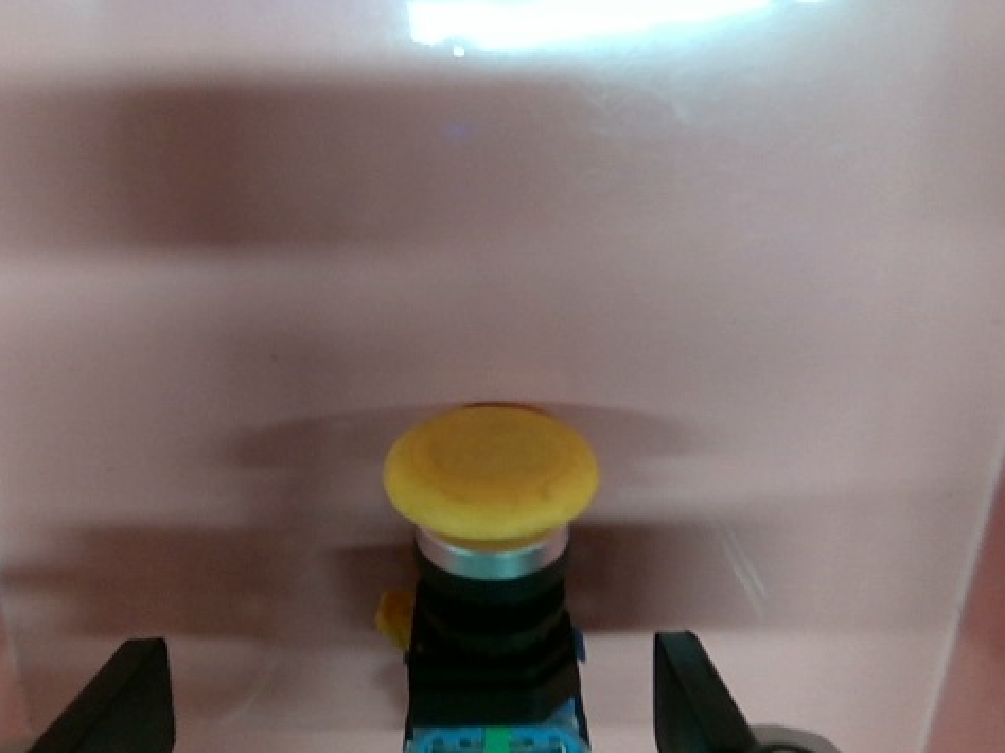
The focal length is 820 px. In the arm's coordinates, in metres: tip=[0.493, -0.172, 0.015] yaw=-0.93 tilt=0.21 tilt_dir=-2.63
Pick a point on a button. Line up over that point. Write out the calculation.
Button: at (488, 620)
Spot straight below the gripper: (415, 656)
Error right in the picture ≈ 0.014 m
Error up in the picture ≈ 0.011 m
Picture right, in the arm's axes = (cos(yaw), sin(yaw)) = (cos(-0.93), sin(-0.93)) = (0.598, -0.802)
Picture up, in the arm's axes = (-sin(yaw), cos(yaw)) = (0.802, 0.598)
Move = error right × picture right + error up × picture up = 0.014 × (0.598, -0.802) + 0.011 × (0.802, 0.598) = (0.017, -0.005) m
New position = tip + move = (0.493, -0.172) + (0.017, -0.005) = (0.510, -0.177) m
Length of the move = √(0.017² + (-0.005)²) = 0.018 m
Lined up already (within 0.02 m)? 0.018 < 0.02, so yes
